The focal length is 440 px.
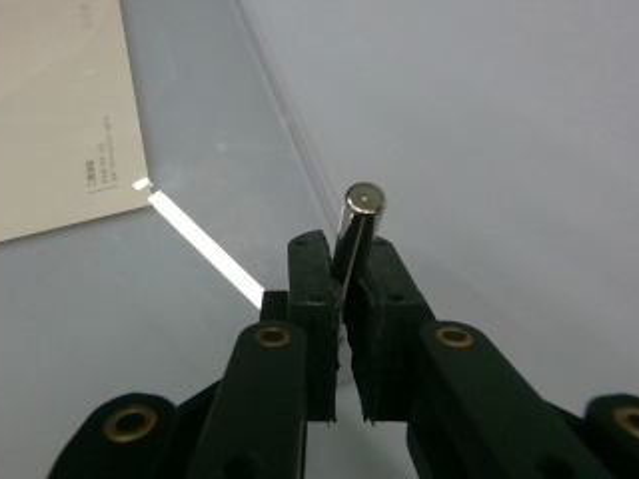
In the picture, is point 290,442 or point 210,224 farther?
point 210,224

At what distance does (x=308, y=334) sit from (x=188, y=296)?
6.2 cm

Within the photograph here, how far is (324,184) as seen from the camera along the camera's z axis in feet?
0.48

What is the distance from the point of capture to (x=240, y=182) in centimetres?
14.4

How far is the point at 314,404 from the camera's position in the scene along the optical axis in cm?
7.6

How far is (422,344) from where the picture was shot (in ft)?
0.23

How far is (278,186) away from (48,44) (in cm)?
11.7

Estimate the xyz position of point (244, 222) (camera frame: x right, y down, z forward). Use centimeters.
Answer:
(-2.4, -0.5, 13.7)

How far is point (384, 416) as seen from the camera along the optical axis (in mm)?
77

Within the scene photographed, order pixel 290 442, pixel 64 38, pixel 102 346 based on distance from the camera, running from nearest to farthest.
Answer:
pixel 290 442 < pixel 102 346 < pixel 64 38

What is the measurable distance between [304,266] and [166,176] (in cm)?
7.9

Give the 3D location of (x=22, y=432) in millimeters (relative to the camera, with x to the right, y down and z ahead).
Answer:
(-76, 49, 106)

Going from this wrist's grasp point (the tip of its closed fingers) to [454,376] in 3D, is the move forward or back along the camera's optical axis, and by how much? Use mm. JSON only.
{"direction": "back", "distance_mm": 52}

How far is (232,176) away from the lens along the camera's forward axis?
14.5cm

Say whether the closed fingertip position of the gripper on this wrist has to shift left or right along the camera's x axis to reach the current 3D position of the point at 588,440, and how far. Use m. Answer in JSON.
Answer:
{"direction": "right", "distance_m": 0.031}

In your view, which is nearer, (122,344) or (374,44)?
(122,344)

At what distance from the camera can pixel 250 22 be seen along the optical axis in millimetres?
181

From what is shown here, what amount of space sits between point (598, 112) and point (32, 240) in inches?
7.95

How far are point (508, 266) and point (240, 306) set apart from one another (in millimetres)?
82

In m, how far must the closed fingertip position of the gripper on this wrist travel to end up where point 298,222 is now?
0.03

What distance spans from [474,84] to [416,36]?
0.109 feet

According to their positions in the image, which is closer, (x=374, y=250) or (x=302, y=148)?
(x=374, y=250)

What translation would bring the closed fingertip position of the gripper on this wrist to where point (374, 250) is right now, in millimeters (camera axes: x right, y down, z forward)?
(8, -4, -19)

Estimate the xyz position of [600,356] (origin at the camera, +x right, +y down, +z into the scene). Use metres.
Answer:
(0.078, 0.033, 0.124)

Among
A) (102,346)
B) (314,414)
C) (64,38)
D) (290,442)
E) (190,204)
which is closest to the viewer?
(290,442)

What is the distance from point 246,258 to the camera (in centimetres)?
13.2

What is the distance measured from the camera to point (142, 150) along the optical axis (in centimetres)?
14.7
